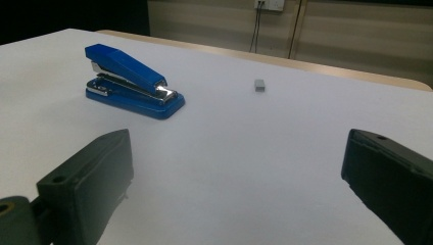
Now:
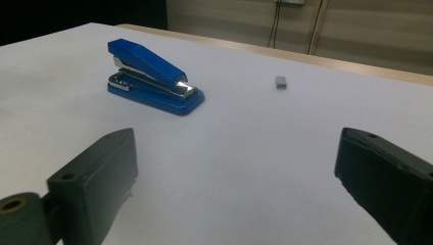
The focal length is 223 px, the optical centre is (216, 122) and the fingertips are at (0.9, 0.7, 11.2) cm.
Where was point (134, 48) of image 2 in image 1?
[112, 53]
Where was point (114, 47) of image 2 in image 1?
[92, 52]
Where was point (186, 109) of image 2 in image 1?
[166, 113]
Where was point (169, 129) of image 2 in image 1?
[150, 132]
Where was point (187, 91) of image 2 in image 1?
[167, 95]
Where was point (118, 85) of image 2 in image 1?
[97, 90]
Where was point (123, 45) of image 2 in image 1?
[101, 50]
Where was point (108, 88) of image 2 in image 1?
[86, 93]
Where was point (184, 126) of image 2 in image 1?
[165, 129]
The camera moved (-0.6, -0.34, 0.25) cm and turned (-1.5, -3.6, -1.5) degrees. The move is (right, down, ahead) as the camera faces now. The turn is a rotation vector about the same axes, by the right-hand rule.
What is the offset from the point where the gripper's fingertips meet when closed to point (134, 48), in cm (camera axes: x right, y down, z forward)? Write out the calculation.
Match in image 1: (112, 53)
Lens distortion: small
Without the rotation = (112, 53) rotated by (1.5, 3.6, 1.5) degrees = (130, 46)
Shift in x = 130 - 134 = -4 px, too small to triangulate
Estimated depth ≈ 27.0 cm
Right of the camera = (x - centre x) × depth / focal length = (134 - 216) × 27.0 / 223 = -9.9 cm
Down from the camera = (y - centre y) × depth / focal length = (48 - 122) × 27.0 / 223 = -9.0 cm
From the fingertips = (right, down, depth) - fingertips = (-9.9, -9.0, 27.0) - (0.9, 0.7, 11.2) = (-10.8, -9.7, 15.8) cm
If I closed now, would that point be between the fingertips? no
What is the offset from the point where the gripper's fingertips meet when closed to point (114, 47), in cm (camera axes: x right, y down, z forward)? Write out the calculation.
Match in image 1: (92, 52)
Lens distortion: small
Without the rotation = (92, 52) rotated by (1.5, 3.6, 1.5) degrees = (111, 45)
Shift in x = 111 - 114 = -3 px, too small to triangulate
Estimated depth ≈ 27.3 cm
Right of the camera = (x - centre x) × depth / focal length = (114 - 216) × 27.3 / 223 = -12.5 cm
Down from the camera = (y - centre y) × depth / focal length = (47 - 122) × 27.3 / 223 = -9.2 cm
From the fingertips = (right, down, depth) - fingertips = (-12.5, -9.2, 27.3) - (0.9, 0.7, 11.2) = (-13.4, -9.9, 16.1) cm
If I closed now, would that point be between the fingertips? no
